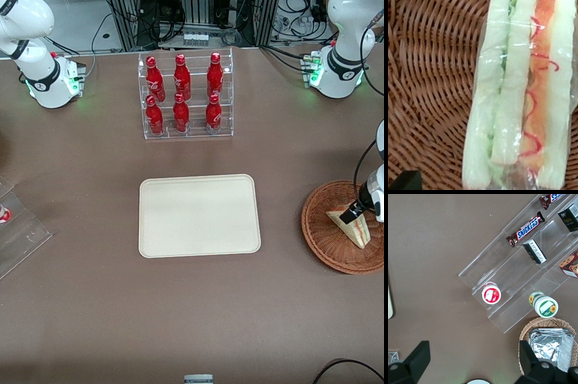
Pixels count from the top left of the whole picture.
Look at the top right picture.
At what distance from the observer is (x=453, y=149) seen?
30.3cm

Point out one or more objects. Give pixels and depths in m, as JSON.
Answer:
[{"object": "sandwich", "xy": [523, 103], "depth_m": 0.175}]

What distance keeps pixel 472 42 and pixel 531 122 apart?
0.114 metres

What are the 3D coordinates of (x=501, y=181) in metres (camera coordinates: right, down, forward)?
(0.009, 0.039, 0.168)

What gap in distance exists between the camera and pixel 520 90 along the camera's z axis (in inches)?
7.02

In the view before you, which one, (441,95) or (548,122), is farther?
(441,95)

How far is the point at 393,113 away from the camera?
29.0 cm

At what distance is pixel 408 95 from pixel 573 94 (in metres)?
0.156

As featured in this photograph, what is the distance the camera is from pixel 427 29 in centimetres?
27.5

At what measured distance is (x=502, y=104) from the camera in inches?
6.97

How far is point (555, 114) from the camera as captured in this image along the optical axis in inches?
6.83

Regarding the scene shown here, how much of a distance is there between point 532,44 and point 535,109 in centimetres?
3.6

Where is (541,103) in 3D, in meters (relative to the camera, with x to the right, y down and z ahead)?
(0.028, 0.004, 0.175)

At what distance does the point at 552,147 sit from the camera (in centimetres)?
16.8

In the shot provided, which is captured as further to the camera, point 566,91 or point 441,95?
point 441,95

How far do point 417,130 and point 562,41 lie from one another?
0.155 metres

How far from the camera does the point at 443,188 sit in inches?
11.40
